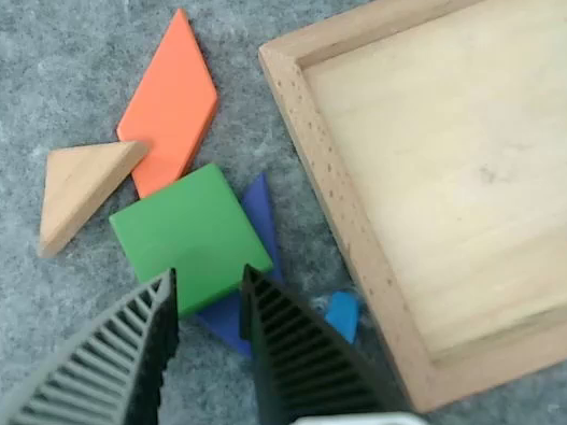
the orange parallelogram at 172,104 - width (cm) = 2.7
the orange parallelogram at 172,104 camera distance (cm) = 15.7
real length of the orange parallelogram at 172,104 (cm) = 5.0
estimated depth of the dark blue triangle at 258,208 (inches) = 5.8
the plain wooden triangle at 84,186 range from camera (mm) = 153
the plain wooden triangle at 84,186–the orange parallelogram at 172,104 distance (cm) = 3.8
